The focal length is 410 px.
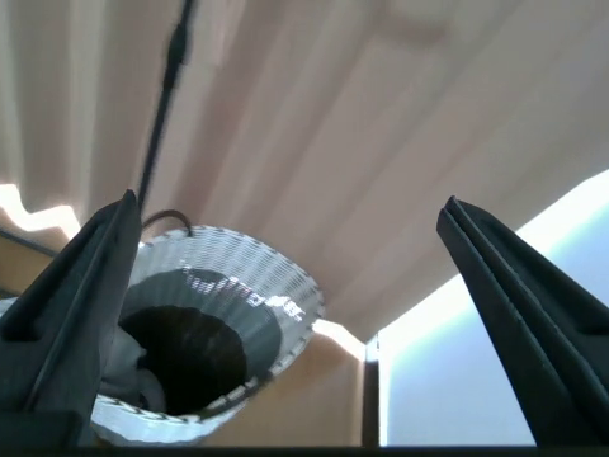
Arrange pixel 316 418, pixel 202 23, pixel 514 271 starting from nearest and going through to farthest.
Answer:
pixel 514 271, pixel 202 23, pixel 316 418

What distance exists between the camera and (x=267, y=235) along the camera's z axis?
1.14m

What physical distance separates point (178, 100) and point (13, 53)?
343 millimetres

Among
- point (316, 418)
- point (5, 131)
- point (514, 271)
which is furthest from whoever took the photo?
point (316, 418)

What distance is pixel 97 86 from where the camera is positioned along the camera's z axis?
83.6 centimetres

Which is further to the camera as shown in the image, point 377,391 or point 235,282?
point 377,391

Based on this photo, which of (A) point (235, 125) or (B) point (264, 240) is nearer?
(A) point (235, 125)

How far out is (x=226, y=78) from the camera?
808mm

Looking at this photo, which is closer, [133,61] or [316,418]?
[133,61]

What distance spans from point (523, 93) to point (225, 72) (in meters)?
0.57

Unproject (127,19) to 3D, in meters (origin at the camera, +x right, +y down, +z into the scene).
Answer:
(-0.326, -0.386, 0.732)

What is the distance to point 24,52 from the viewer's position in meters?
0.77

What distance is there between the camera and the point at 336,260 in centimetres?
120.2

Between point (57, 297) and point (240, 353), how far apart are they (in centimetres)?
90.3

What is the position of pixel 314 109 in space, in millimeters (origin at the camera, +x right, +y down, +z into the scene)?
(19, -245, 861)

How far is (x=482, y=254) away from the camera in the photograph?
0.20 m

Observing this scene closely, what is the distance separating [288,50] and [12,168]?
2.622ft

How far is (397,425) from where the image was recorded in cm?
109.8

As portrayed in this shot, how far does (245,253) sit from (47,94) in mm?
546

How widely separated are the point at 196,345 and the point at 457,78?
0.84m

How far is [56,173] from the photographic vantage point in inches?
39.22

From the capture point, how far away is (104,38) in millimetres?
760

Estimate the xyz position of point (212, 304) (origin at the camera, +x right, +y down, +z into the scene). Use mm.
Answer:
(-228, 187, 1008)
